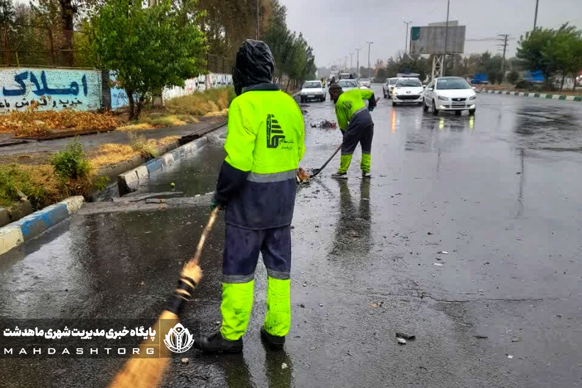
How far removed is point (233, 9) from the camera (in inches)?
1325

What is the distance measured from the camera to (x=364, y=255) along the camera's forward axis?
4555mm

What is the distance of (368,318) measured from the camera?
332 cm

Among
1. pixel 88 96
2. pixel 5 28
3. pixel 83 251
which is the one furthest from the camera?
pixel 88 96

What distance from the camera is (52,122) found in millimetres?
14336

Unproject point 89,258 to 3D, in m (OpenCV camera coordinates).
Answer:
(-1.96, 0.63, 4.52)

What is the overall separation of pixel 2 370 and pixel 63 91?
631 inches

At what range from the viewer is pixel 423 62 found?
76500mm

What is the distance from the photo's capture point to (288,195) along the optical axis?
2906mm

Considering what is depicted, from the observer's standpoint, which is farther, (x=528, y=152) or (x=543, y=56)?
(x=543, y=56)

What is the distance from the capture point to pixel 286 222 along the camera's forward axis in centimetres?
295

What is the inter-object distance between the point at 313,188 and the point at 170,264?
352 centimetres

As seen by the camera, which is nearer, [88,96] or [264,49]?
[264,49]

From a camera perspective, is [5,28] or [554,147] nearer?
[554,147]

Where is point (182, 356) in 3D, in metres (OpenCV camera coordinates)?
(-0.67, 1.01, 2.89)

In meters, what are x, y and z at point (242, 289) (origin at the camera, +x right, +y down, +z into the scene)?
(-0.29, 0.58, 2.84)

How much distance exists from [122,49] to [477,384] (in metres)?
14.8

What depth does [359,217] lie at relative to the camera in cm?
582

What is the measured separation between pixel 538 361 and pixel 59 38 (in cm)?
1878

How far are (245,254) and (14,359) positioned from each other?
1558 millimetres

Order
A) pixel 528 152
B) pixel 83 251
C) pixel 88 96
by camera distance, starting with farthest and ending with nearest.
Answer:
pixel 88 96, pixel 528 152, pixel 83 251

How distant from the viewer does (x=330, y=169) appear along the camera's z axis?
902 centimetres

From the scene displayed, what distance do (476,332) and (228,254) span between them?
5.70ft
